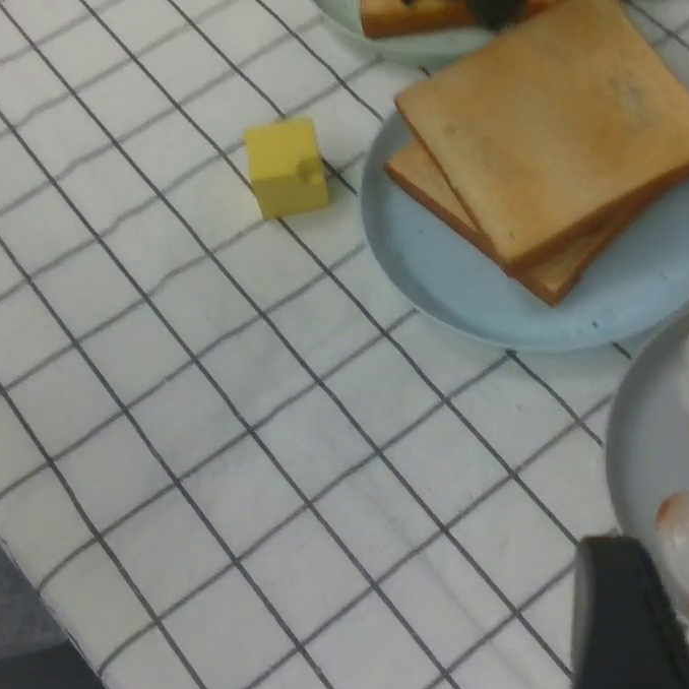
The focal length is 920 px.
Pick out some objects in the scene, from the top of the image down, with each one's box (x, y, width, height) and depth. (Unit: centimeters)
1. light green plate: [314, 0, 179, 67], 52.5 cm
2. yellow cube: [245, 118, 85, 102], 45.4 cm
3. toasted bread slice: [386, 142, 273, 165], 46.7 cm

